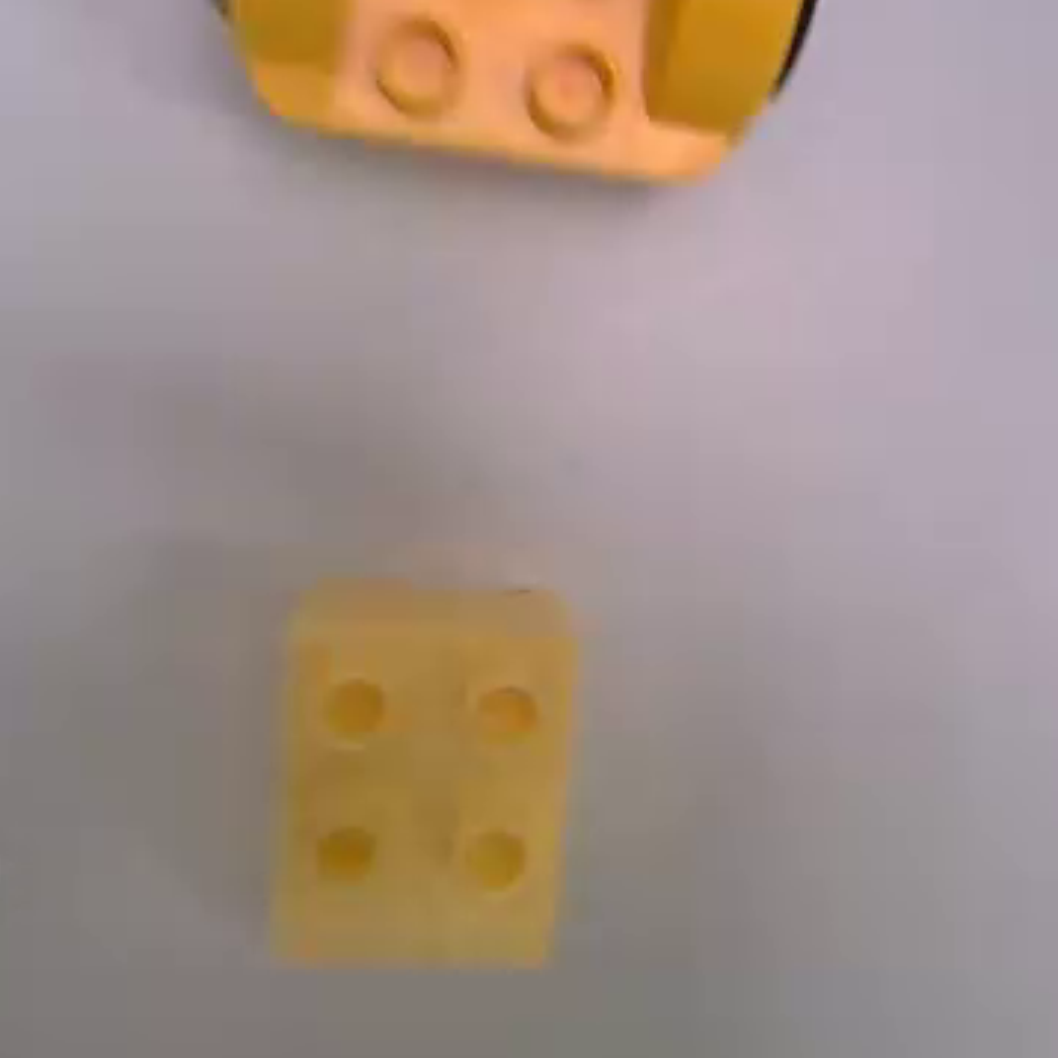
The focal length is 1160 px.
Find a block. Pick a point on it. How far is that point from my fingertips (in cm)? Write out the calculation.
Where the fingertips would meet: at (538, 831), depth ~ 9.5 cm
Block: at (431, 697), depth ~ 12.7 cm
Ahead = object depth - fingertip depth = 12.7 - 9.5 = 3.2 cm
Right of the fingertips ~ -1.2 cm
Down from the fingertips ~ -0.3 cm
Straight-line distance = sqrt(ahead**2 + right**2 + down**2) = sqrt(3.2**2 + (-1.2)**2 + (-0.3)**2) = 3.4 cm
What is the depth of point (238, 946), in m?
0.149
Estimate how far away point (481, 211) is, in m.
0.141
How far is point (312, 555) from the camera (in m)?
0.144
